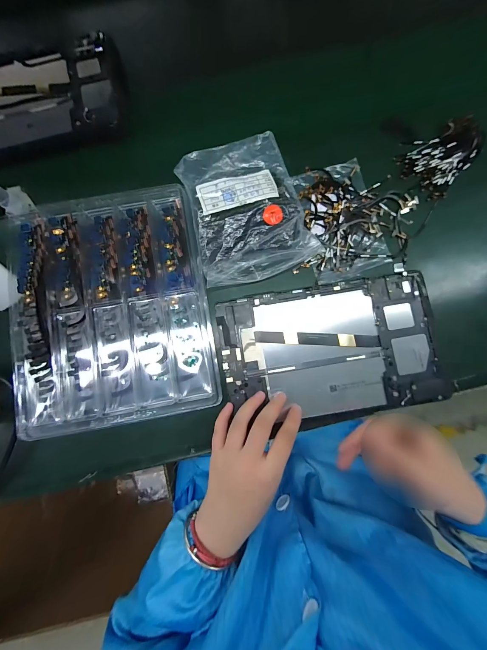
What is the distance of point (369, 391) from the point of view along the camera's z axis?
0.29 meters

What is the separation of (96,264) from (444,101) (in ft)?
2.95

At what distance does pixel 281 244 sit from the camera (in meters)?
0.32

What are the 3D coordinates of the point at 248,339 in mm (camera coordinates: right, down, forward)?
(6, 16, 298)

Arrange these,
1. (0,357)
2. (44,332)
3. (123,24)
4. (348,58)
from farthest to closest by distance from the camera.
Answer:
(348,58)
(123,24)
(0,357)
(44,332)

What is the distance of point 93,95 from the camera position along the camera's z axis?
353 millimetres

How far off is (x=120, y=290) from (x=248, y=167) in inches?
8.74

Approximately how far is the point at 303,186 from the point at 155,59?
621 millimetres

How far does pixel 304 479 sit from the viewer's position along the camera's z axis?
1.149ft

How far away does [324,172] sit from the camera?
348mm

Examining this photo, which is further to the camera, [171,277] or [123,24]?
[123,24]

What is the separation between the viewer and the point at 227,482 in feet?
0.81

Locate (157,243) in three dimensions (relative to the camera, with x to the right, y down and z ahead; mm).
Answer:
(-107, -101, 327)

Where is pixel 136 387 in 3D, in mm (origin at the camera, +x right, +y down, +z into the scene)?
(-123, 72, 301)

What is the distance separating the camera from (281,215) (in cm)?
33.1

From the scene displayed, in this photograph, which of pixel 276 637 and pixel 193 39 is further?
pixel 193 39

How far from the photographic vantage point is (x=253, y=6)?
0.70m

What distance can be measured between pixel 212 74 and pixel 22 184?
2.218 ft

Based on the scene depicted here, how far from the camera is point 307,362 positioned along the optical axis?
29.5 centimetres

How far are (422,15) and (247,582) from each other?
1.37 metres

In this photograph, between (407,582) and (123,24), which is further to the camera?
(123,24)

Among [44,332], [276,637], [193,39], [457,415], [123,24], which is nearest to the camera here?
[276,637]

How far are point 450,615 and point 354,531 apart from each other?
0.09m
